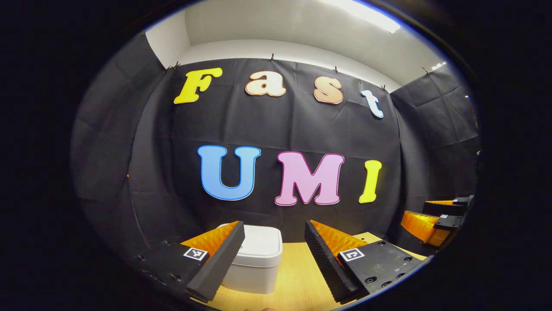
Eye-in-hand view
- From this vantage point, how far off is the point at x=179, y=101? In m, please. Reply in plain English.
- The estimated depth of the point at x=179, y=101 from the camera is 0.643 metres.
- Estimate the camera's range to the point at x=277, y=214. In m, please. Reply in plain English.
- Seen from the camera, the point at x=277, y=214 lies at a depth of 0.683 metres.
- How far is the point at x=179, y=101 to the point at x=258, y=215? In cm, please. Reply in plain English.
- Measured in 3D, the distance from the point at x=179, y=101 to the point at x=258, y=215 is 92.6 centimetres.
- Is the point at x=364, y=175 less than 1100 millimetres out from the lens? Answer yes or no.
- Yes
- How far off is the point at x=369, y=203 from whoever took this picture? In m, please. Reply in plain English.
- From where the picture was taken, the point at x=369, y=203 is about 0.687 metres away.
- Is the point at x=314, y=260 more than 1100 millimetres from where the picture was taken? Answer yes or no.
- No
